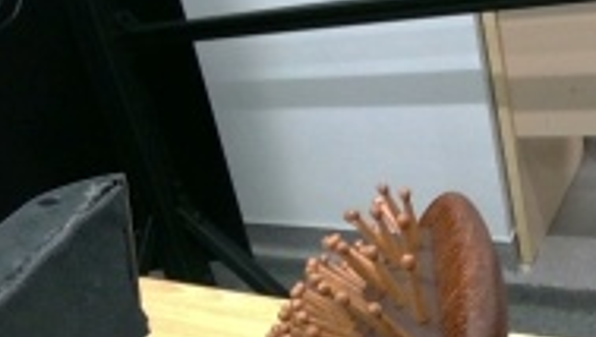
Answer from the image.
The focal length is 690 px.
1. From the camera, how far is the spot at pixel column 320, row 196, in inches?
67.5 in.
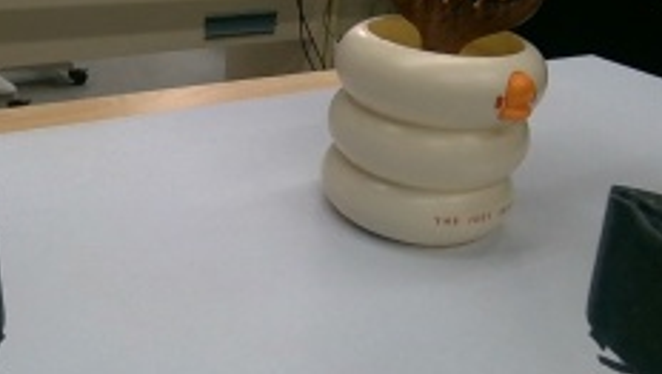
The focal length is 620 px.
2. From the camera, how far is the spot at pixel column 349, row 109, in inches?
12.5 in.
